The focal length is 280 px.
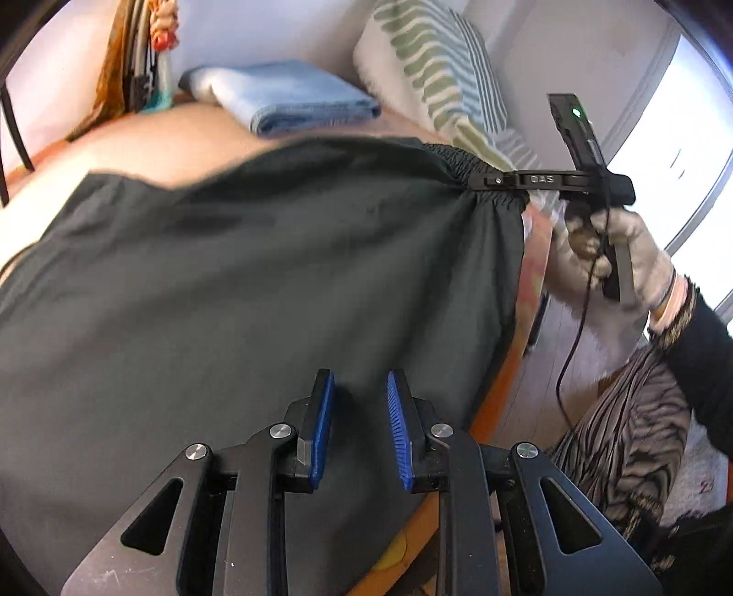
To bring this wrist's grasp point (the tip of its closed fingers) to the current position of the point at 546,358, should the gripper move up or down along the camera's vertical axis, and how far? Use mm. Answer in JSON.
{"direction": "down", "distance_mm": 170}

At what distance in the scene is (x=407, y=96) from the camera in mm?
497

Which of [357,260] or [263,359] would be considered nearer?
[263,359]

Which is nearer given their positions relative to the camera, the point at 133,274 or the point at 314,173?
the point at 133,274

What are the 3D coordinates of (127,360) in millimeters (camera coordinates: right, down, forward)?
(-119, 28, 104)

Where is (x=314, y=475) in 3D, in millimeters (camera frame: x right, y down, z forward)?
(-13, 45, 64)

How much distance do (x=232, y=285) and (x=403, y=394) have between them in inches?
4.11

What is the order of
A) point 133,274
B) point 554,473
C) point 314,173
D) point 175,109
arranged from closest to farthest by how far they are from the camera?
1. point 554,473
2. point 133,274
3. point 314,173
4. point 175,109

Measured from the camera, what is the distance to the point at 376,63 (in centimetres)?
46.7

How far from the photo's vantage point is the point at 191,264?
5.48 inches

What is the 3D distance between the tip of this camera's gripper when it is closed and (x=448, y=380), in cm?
4.4

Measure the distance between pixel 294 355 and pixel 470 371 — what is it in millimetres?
91

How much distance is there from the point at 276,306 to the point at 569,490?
0.474ft

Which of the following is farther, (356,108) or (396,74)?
(396,74)

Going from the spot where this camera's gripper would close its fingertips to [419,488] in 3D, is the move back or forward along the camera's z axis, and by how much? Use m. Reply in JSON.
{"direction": "back", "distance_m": 0.067}

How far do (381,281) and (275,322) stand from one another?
6.3cm

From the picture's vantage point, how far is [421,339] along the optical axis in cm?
15.1

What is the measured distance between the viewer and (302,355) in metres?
0.13

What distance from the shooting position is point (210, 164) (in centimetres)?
20.9

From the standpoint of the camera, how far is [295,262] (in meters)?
0.16

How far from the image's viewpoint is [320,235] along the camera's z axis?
16.7cm

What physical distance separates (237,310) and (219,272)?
0.03m

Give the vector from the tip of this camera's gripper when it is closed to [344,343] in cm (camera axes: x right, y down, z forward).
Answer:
(-0.9, -1.6, 0.8)

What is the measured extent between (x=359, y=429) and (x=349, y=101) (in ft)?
1.28

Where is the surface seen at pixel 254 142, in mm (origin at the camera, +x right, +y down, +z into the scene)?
(-114, -170, 248)

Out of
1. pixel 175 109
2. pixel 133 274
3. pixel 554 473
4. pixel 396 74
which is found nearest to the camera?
pixel 554 473

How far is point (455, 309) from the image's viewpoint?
0.16m
